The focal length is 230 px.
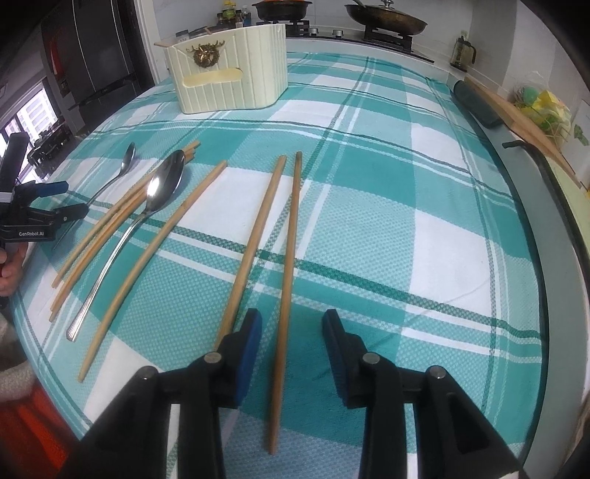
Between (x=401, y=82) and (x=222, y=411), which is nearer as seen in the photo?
(x=222, y=411)

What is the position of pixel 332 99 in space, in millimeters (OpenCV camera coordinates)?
(62, -231, 275)

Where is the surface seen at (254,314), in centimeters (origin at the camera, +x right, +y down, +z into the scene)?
(-1.8, 3.0, 11.1)

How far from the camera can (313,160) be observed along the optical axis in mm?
195

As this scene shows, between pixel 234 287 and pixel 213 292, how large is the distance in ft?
0.05

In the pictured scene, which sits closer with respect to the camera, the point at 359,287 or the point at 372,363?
the point at 372,363

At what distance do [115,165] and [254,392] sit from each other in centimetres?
32.5

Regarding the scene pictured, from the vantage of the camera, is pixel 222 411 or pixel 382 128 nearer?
pixel 222 411

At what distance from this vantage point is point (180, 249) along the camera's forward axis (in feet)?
0.50

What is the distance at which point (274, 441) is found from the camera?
0.291 feet

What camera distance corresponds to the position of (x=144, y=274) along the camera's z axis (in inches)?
5.59

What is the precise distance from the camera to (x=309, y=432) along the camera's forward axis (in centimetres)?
9.2

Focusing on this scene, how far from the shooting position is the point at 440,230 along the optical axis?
15.2cm

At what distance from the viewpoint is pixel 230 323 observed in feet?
0.41

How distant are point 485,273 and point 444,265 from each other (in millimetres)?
44

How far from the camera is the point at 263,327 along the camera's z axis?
0.12m

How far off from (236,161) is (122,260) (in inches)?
5.44
